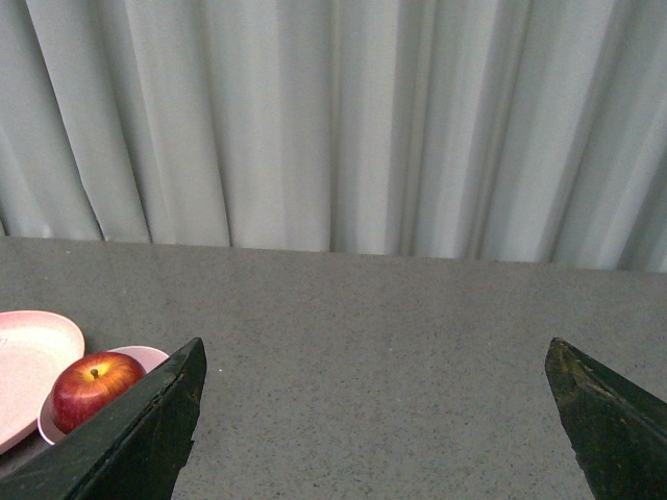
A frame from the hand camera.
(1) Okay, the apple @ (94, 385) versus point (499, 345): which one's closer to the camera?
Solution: The apple @ (94, 385).
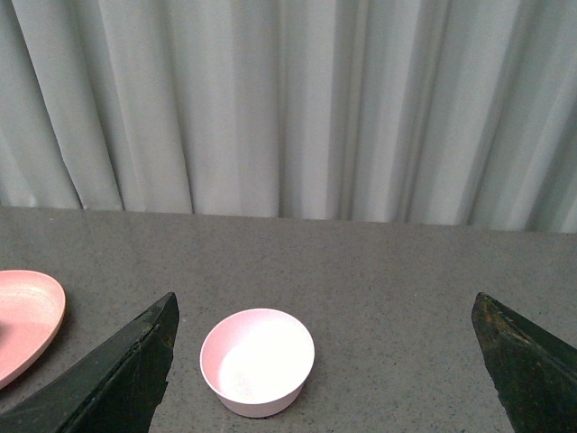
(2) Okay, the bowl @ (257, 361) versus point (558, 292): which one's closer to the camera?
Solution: The bowl @ (257, 361).
